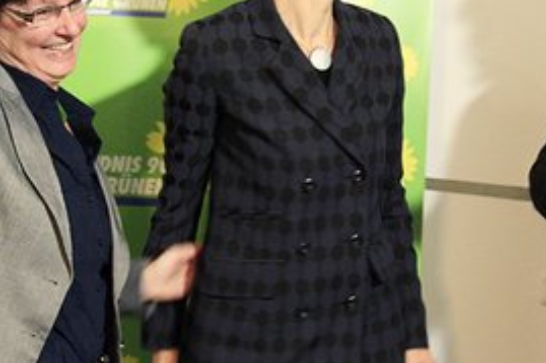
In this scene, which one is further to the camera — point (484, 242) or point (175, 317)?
point (484, 242)

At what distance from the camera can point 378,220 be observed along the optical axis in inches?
74.5

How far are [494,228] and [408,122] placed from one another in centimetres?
50

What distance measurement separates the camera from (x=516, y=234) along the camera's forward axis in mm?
2925

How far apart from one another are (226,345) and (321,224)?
0.29 m

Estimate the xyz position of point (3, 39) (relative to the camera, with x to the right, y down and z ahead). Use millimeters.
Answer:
(-459, -242, 1590)

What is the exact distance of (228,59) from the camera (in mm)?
1778

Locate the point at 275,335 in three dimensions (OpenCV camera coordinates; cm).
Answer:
(0, 28, 177)

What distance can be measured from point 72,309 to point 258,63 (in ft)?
1.88

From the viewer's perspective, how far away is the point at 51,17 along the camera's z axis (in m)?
1.58

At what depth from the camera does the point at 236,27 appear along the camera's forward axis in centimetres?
181

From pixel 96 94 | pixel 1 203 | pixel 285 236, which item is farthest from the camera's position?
pixel 96 94

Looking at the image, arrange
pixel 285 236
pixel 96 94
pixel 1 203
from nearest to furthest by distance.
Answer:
1. pixel 1 203
2. pixel 285 236
3. pixel 96 94

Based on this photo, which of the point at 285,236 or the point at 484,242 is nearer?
the point at 285,236

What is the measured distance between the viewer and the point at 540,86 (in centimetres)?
285

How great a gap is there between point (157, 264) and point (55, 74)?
15.9 inches

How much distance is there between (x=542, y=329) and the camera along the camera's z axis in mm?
2898

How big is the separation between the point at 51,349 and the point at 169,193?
46 centimetres

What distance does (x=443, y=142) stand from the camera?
3043mm

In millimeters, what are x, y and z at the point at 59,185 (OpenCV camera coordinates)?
(-345, 6, 1531)

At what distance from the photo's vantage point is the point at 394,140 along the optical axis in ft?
6.36

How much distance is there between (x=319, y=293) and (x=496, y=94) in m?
1.39
